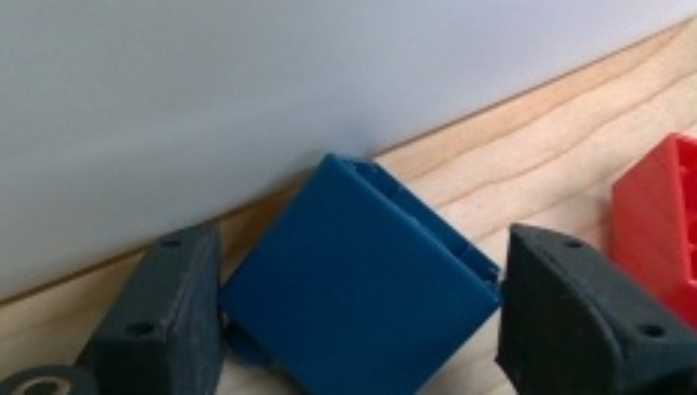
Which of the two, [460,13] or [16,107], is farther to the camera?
[460,13]

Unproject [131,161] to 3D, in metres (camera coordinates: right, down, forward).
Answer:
(-0.026, -0.004, 0.078)

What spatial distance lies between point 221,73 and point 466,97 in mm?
59

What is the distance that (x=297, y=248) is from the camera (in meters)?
0.09

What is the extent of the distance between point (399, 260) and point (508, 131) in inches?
2.75

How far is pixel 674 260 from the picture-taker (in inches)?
4.47

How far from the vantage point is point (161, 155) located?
8.0 cm

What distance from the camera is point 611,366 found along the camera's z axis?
66 mm

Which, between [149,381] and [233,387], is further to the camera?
[233,387]

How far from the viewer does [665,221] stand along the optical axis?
0.12 m

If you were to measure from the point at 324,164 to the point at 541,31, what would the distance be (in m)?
0.05

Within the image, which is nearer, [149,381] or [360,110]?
[149,381]

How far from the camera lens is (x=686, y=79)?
0.561ft

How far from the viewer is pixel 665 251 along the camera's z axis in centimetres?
11.7

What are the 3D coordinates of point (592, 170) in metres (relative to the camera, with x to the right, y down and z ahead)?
(0.053, -0.006, 0.148)

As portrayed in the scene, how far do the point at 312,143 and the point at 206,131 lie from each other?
1.6 centimetres

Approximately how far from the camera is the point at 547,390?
8.1cm

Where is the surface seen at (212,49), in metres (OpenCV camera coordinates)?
(-0.014, -0.015, 0.068)

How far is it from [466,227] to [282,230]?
5.2cm

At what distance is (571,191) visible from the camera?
0.469 feet

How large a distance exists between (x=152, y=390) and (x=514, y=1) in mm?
73
